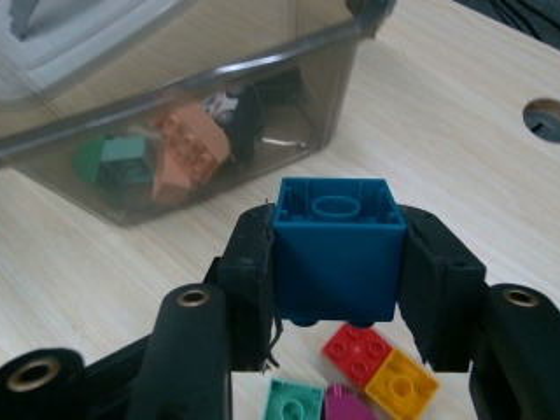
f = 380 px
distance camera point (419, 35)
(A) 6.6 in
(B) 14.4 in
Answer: (B) 14.4 in
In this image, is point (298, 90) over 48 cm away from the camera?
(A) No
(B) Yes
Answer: (A) No
